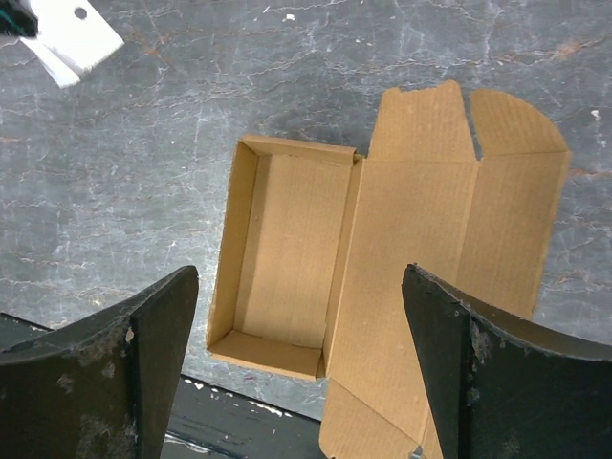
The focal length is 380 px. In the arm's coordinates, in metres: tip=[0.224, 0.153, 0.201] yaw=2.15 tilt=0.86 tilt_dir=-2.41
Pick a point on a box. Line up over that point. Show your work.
Box: at (328, 224)
Going straight down, the gripper lands at: (336, 243)
Offset right in the image ≈ -0.007 m
Offset up in the image ≈ 0.017 m
Image right, in the arm's axes = (cos(yaw), sin(yaw)) = (cos(2.15), sin(2.15)) = (-0.547, 0.837)
Image up, in the arm's axes = (-sin(yaw), cos(yaw)) = (-0.837, -0.547)
Move = offset right × image right + offset up × image up = -0.007 × (-0.547, 0.837) + 0.017 × (-0.837, -0.547) = (-0.010, -0.015) m
New position = tip + move = (0.224, 0.153) + (-0.010, -0.015) = (0.214, 0.138) m
Length of the move = √((-0.010)² + (-0.015)²) = 0.018 m
Already lined up (within 0.02 m)? 0.018 < 0.02, so yes
